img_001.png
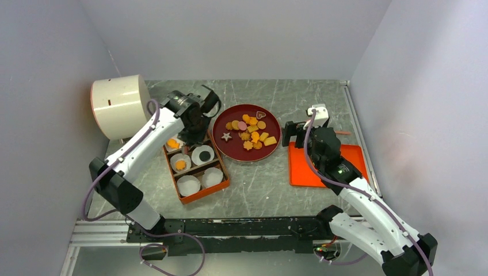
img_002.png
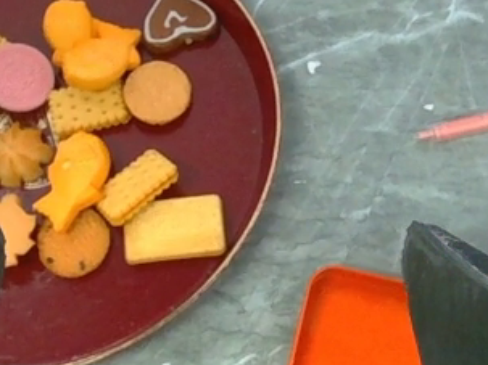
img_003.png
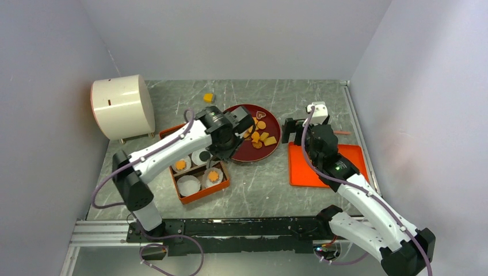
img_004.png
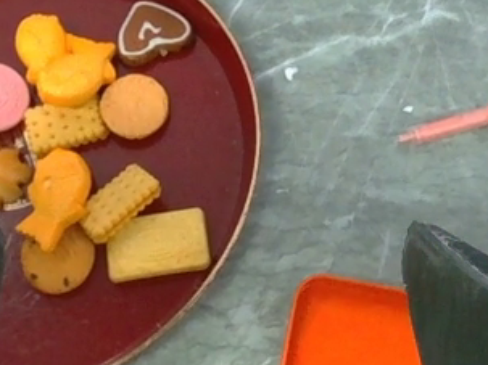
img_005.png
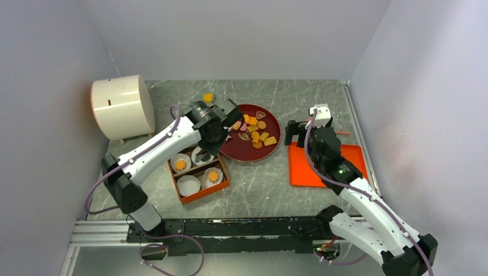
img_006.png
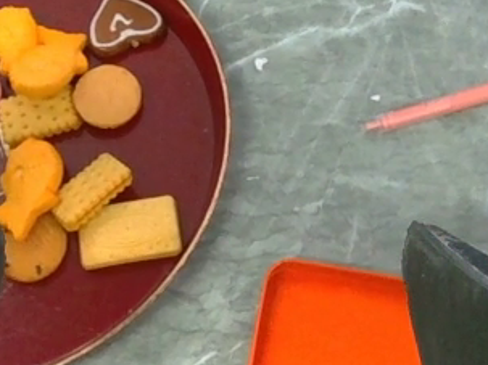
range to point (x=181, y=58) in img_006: 0.444 m
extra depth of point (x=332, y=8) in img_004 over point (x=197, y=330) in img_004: 0.082 m
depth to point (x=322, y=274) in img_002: 0.379 m
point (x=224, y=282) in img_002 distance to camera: 0.390 m
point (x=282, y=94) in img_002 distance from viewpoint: 0.438 m
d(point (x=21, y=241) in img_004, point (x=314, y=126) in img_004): 0.185 m
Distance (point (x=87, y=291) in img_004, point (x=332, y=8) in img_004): 0.240 m
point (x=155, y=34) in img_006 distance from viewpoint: 0.445 m
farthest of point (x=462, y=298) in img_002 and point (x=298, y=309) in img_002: Point (x=298, y=309) in img_002
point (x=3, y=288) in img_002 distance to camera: 0.389 m
